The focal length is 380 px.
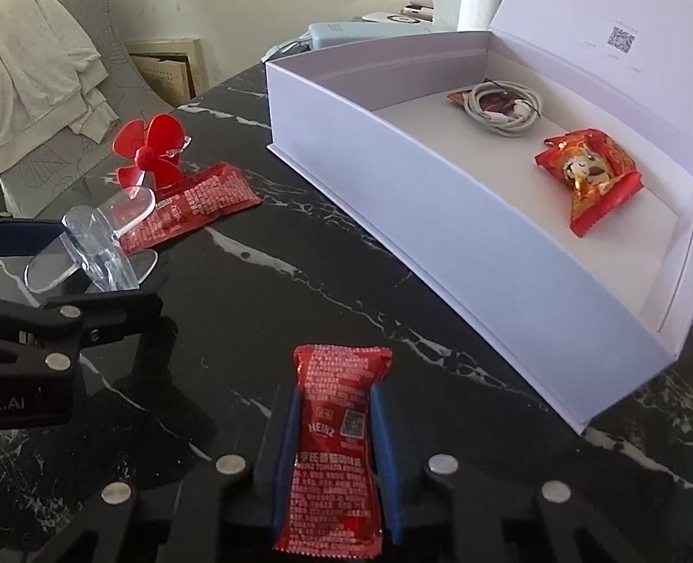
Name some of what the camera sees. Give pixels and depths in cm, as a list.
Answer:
- red ketchup packet (339, 446): 10.4 cm
- open white box (459, 212): 12.7 cm

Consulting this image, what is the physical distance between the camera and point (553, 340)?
11.6 cm

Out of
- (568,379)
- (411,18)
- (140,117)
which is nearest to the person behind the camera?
(568,379)

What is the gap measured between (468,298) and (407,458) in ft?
0.27

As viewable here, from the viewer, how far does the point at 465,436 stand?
0.12 metres

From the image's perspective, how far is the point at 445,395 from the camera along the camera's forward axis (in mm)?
132

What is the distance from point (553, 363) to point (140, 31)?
1.10 m

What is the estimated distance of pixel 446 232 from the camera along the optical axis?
0.14m

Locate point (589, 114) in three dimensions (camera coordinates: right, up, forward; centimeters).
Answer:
(19.5, 13.5, 23.7)

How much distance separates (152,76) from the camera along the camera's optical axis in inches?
30.77

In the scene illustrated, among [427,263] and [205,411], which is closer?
[205,411]

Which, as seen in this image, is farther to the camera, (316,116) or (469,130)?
(469,130)

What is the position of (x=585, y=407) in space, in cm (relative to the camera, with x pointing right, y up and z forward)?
(8.9, -4.5, 11.4)

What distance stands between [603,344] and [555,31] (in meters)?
0.27

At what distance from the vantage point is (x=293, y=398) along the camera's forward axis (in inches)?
4.01

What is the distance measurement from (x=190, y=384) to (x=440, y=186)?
11.7cm

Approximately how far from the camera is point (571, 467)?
0.369 ft

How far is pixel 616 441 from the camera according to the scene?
0.12 m
